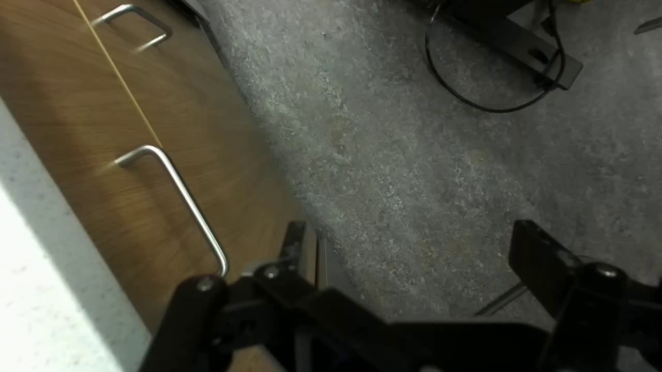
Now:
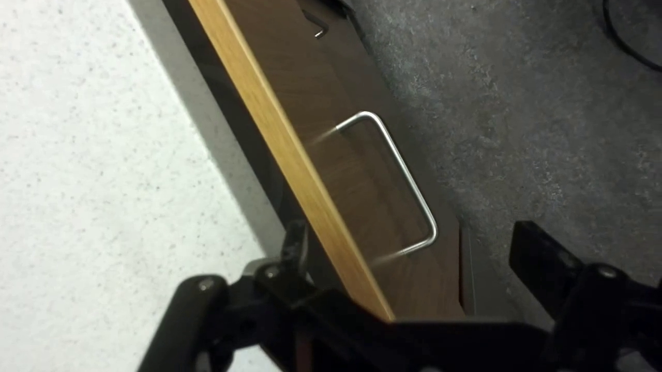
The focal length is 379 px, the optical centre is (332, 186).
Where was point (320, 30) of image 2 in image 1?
[163, 33]
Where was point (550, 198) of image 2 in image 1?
[393, 208]
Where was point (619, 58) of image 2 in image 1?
[439, 90]
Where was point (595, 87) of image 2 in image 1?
[423, 113]
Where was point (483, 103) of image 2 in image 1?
[335, 123]
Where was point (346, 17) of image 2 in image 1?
[199, 27]
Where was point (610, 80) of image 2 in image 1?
[434, 108]
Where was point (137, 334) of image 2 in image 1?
out of view
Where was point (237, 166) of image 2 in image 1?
[29, 172]
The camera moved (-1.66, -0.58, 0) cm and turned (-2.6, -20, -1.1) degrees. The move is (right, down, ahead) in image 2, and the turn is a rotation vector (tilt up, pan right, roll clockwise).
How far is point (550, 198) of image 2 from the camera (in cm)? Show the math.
In image 1: (393, 208)
Lens distortion: small
Corrected for the turn = (393, 208) rotated by (2.6, 20, 1.1) degrees = (543, 195)
Shift in x = 543 − 550 = -7 px, too small to triangulate
Estimated depth ≈ 89.7 cm
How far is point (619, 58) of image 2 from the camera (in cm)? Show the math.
In image 1: (439, 90)
Lens distortion: small
Corrected for the turn = (439, 90) rotated by (2.6, 20, 1.1) degrees = (611, 55)
Shift in x = 611 − 619 = -8 px, too small to triangulate
Estimated depth ≈ 80.8 cm
